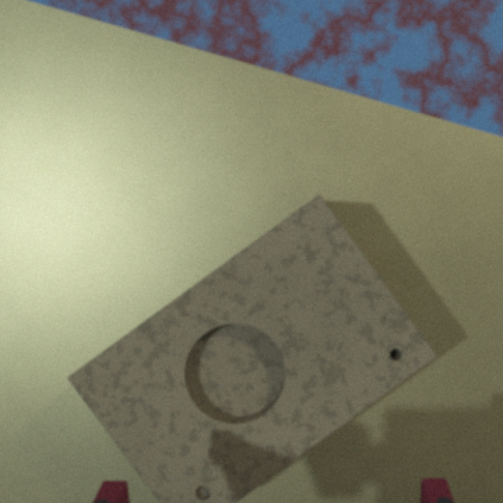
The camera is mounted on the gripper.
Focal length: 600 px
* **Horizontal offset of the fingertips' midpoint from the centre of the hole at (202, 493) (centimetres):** 3 cm
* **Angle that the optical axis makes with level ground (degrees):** 86 degrees
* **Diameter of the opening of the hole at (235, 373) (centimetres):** 4 cm
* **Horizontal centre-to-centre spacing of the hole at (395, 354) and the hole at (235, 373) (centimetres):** 6 cm
